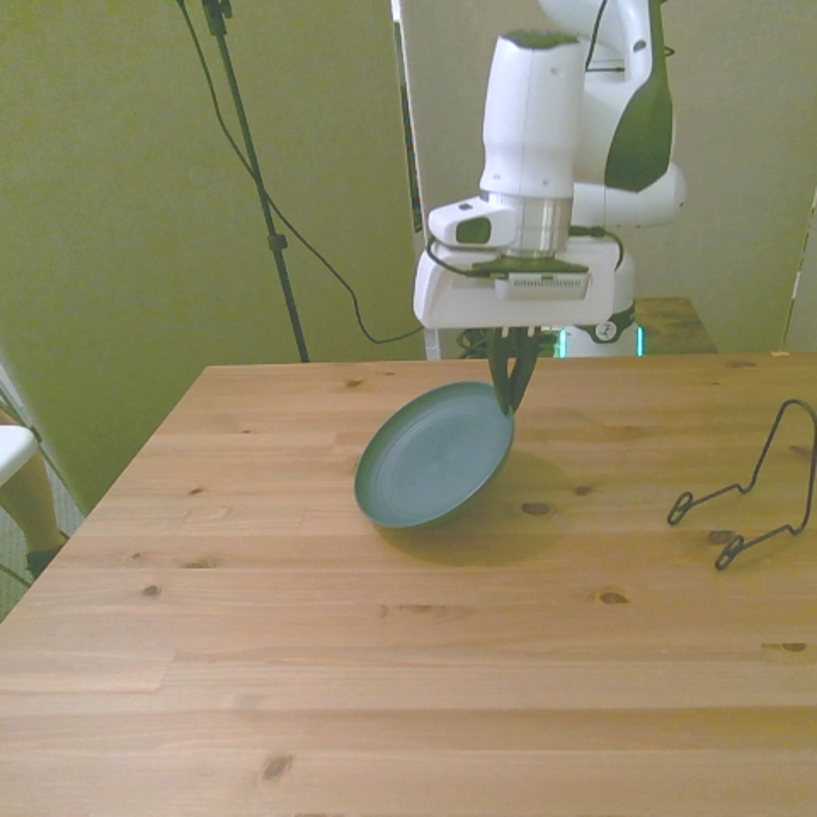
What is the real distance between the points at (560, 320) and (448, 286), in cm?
12.2
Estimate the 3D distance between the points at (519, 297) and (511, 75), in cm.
19.0
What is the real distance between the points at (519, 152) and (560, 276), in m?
0.128
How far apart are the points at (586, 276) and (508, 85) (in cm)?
18.9
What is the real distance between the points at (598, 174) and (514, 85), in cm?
13.5
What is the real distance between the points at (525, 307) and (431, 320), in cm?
9.3
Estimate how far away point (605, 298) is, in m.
0.670
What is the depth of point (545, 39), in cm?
54.6
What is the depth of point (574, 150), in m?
0.582
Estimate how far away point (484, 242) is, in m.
0.590
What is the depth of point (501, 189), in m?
0.582
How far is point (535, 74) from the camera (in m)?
0.540
